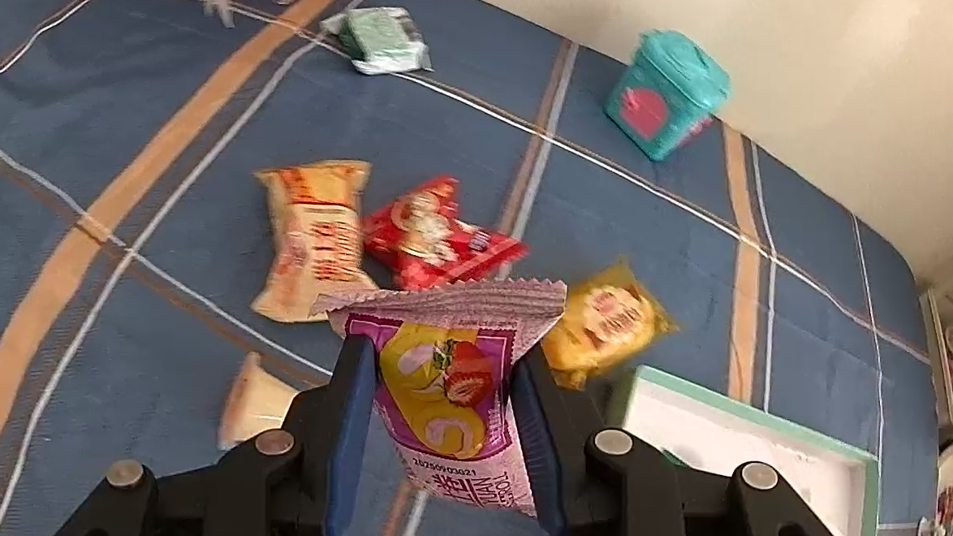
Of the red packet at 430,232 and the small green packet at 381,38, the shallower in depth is the red packet.
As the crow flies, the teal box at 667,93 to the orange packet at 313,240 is 0.294 metres.
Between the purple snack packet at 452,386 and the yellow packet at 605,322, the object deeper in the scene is the yellow packet.
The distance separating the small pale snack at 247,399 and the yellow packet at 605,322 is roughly 0.180 metres.
